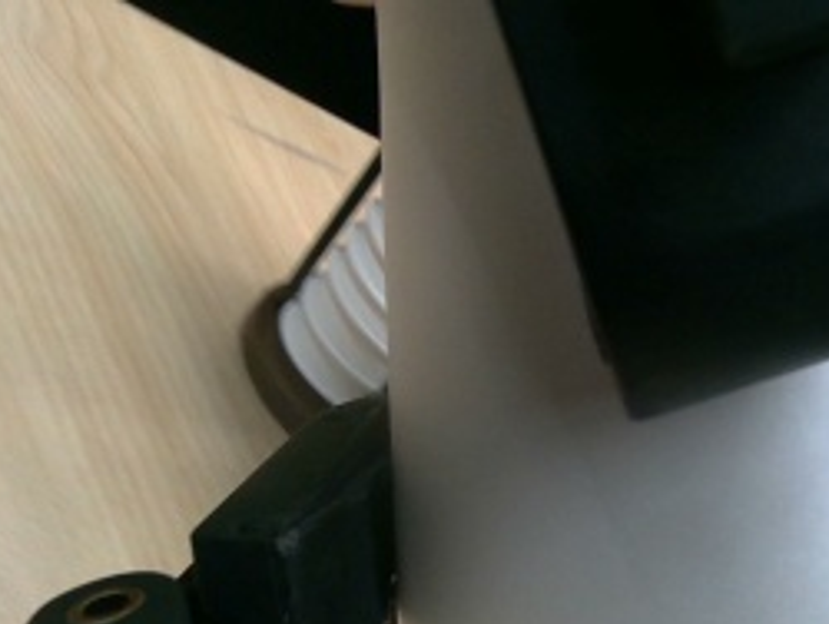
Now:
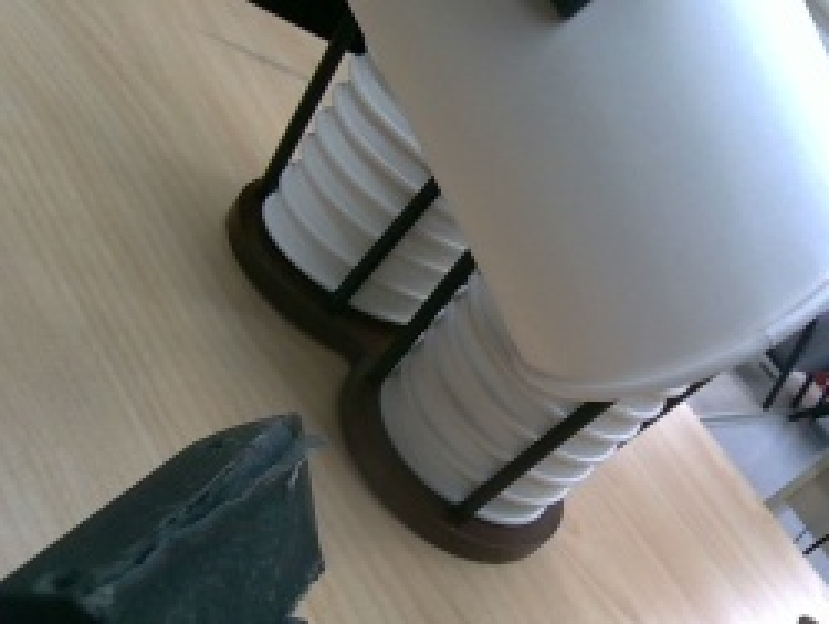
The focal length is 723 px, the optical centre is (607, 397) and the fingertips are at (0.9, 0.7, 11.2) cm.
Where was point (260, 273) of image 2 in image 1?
[274, 394]
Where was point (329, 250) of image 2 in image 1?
[350, 373]
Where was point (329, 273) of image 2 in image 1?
[347, 396]
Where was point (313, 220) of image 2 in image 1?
[333, 339]
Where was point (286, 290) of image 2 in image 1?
[302, 415]
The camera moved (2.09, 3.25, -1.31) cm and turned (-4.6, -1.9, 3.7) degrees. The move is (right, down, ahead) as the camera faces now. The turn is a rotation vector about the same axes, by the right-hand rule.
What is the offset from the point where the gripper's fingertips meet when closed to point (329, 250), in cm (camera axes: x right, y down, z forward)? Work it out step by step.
In image 1: (350, 373)
Lens distortion: small
With the camera's turn undone = (350, 373) rotated by (4.6, 1.9, -3.7) degrees = (373, 331)
Parallax in y = 331 - 250 = 81 px
Pixels from centre = 331 - 397 = -66 px
Depth = (focal length × move down - pixels from centre × move ahead) / parallax = (723 × 3.25 - (-66) × (-1.31)) / 81 = (2349.75 - 86.46) / 81 = 2263.29 / 81 = 27.9 cm
Right of the camera = (x - centre x) × depth / focal length = (329 - 607) × 27.9 / 723 = -10.7 cm
Down from the camera = (y - centre y) × depth / focal length = (250 - 397) × 27.9 / 723 = -5.7 cm
From the fingertips = (right, down, depth) - fingertips = (-10.7, -5.7, 27.9) - (0.9, 0.7, 11.2) = (-11.6, -6.4, 16.7) cm
Is that point where the fingertips would close? no
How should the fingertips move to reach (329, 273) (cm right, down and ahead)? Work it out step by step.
In image 1: (347, 396)
Lens distortion: small
With the camera's turn undone = (347, 396) rotated by (4.6, 1.9, -3.7) degrees = (372, 354)
Parallax in y = 354 - 273 = 81 px
Pixels from centre = 354 - 397 = -43 px
Depth = (focal length × move down - pixels from centre × move ahead) / parallax = (723 × 3.25 - (-43) × (-1.31)) / 81 = (2349.75 - 56.33) / 81 = 2293.42 / 81 = 28.3 cm
Right of the camera = (x - centre x) × depth / focal length = (329 - 607) × 28.3 / 723 = -10.9 cm
Down from the camera = (y - centre y) × depth / focal length = (273 - 397) × 28.3 / 723 = -4.9 cm
From the fingertips = (right, down, depth) - fingertips = (-10.9, -4.9, 28.3) - (0.9, 0.7, 11.2) = (-11.8, -5.6, 17.1) cm
Is that point where the fingertips would close? no
